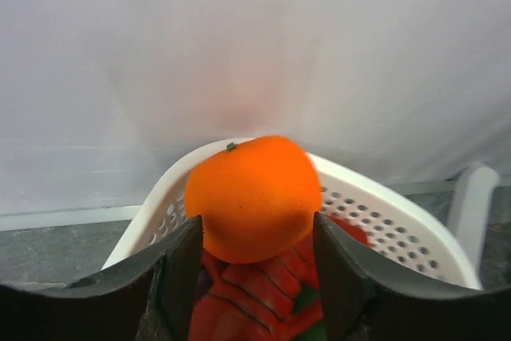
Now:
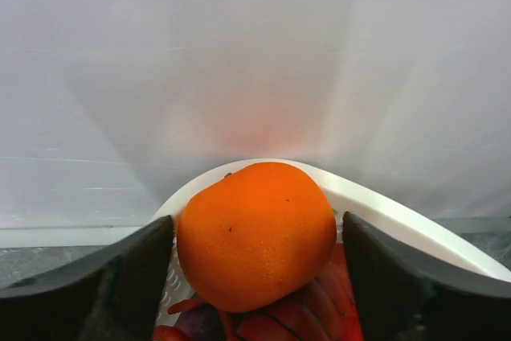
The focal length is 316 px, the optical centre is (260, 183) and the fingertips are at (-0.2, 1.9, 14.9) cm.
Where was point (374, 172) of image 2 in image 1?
[328, 144]
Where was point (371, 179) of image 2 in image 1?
[328, 150]
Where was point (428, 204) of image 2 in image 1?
[378, 172]
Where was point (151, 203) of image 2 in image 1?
[143, 184]
